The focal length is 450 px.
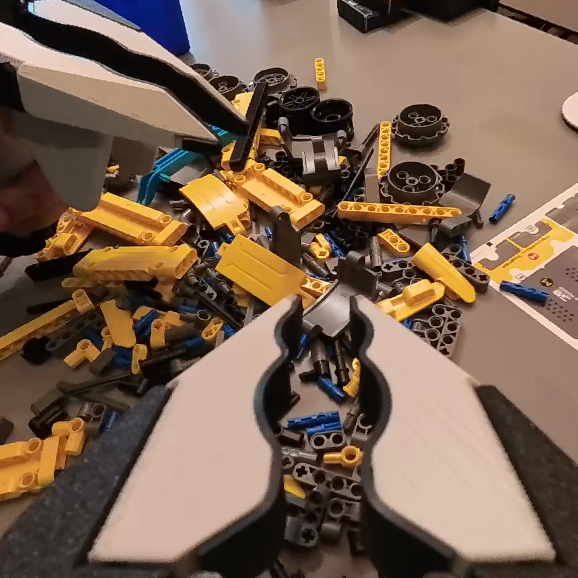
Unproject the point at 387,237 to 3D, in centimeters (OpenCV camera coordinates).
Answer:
(5.8, -2.7, 26.0)

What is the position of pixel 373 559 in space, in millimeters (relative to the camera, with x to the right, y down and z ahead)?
(15, 48, 73)

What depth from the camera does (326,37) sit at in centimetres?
46.5

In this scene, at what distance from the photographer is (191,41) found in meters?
0.507

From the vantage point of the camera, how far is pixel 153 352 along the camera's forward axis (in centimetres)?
24.0

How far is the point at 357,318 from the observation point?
0.409 ft

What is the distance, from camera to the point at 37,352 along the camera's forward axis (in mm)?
251

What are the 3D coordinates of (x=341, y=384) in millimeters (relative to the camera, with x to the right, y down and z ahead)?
(26, 46, 204)

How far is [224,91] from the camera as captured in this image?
0.398 metres

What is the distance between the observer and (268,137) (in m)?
0.351

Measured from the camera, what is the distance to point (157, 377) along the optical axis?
22.8 centimetres

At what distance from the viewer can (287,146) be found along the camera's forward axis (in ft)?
1.044
